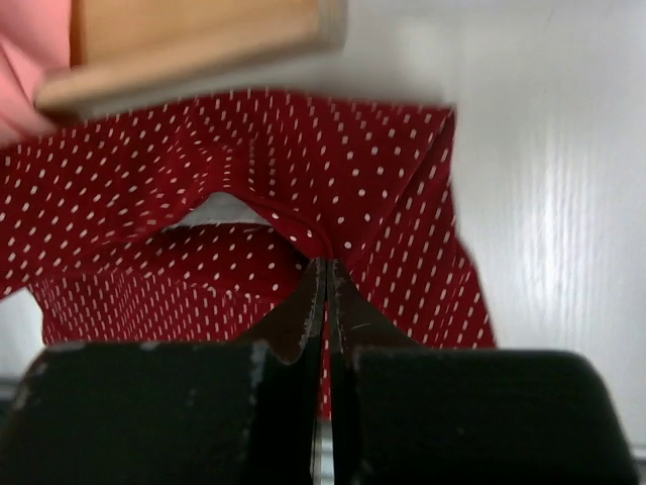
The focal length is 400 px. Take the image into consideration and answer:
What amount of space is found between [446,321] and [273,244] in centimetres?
14.9

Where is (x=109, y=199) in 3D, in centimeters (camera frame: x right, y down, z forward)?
(-18.3, -3.8, 32.8)

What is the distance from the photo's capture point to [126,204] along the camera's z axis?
0.327 meters

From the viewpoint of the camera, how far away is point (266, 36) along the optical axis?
25.2 centimetres

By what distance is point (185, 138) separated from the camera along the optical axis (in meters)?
0.312

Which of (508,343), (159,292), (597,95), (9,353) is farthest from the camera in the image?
(9,353)

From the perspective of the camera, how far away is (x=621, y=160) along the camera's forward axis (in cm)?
24.8

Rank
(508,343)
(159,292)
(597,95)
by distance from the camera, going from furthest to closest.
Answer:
(159,292), (508,343), (597,95)

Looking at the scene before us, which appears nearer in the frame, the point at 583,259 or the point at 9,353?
the point at 583,259

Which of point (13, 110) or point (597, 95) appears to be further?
point (13, 110)

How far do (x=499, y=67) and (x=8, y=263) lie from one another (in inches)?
16.51

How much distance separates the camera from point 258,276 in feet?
1.048

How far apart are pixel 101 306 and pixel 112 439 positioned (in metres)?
0.453

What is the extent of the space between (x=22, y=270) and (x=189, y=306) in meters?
0.143

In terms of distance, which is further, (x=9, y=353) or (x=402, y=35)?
(x=9, y=353)

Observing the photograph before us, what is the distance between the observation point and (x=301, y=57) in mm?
291

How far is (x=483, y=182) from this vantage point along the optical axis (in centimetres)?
27.9

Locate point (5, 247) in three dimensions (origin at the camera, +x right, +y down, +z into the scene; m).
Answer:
(-0.277, 0.002, 0.335)

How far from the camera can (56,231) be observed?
1.096 ft

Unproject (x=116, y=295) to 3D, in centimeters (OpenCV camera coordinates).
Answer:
(-22.1, 5.3, 41.0)

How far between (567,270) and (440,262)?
0.087 metres

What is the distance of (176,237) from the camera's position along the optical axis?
34.4 cm

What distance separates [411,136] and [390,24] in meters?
0.081
